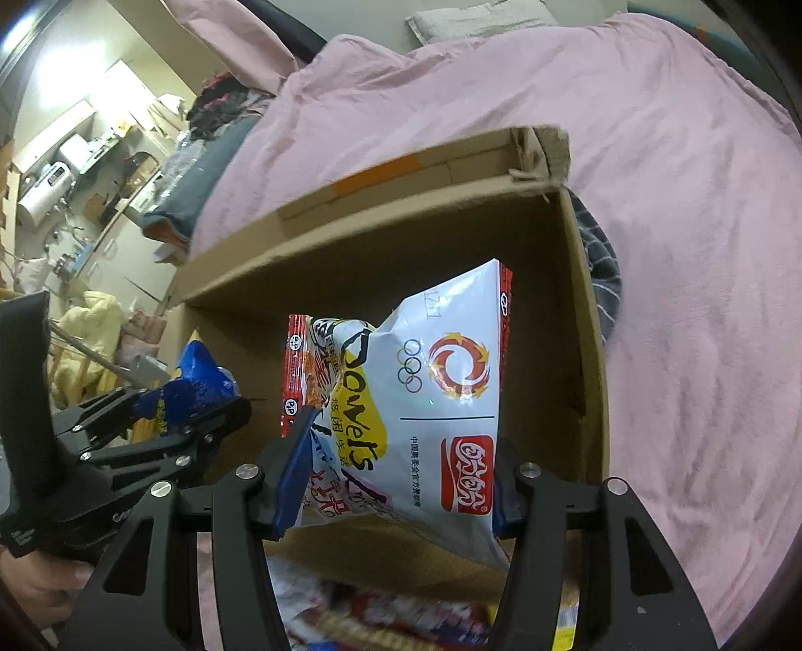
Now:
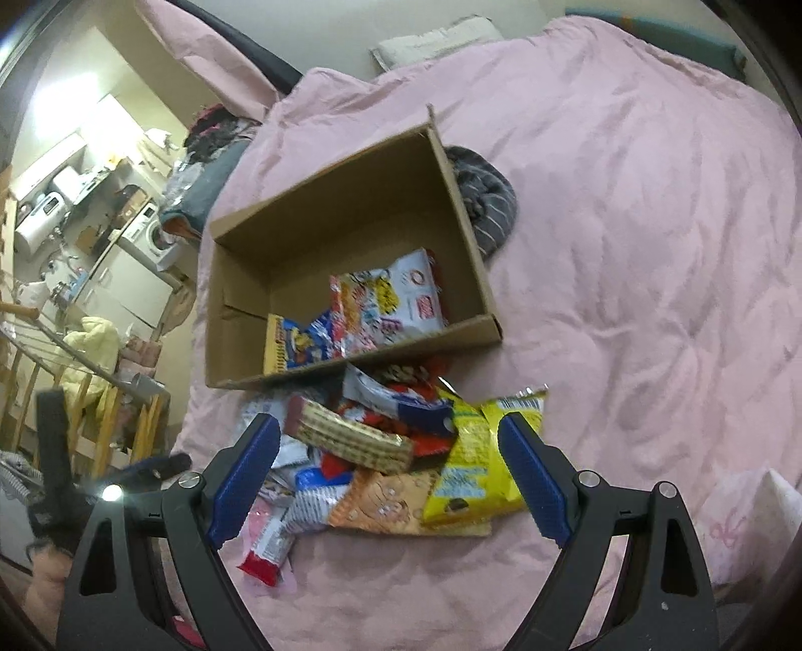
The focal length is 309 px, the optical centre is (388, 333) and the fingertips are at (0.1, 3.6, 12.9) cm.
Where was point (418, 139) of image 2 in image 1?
[541, 204]
